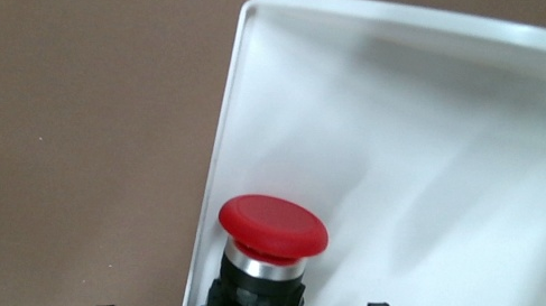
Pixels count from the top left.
[request] need width of the red button at pixel (x=269, y=225)
Tell me briefly.
[reply] Something like 4.8 centimeters.
[request] Estimate depth: the red button at pixel (x=269, y=225). Answer in a sentence.
[reply] I'd estimate 18.7 centimeters.
